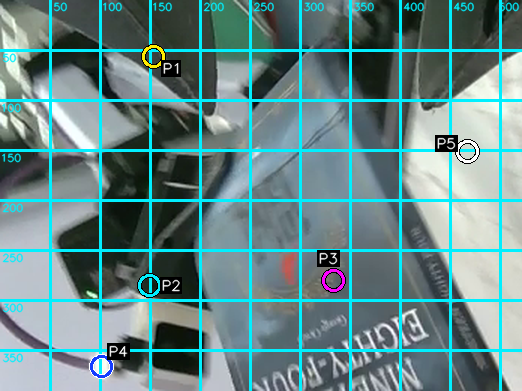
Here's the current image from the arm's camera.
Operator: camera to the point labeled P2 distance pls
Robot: 0.401 m
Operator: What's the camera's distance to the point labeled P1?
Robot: 0.104 m
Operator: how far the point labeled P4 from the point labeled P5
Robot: 0.356 m
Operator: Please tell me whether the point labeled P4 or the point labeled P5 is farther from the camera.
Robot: the point labeled P5
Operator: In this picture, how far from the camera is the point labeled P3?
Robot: 0.281 m
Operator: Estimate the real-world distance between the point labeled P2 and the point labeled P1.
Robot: 0.314 m
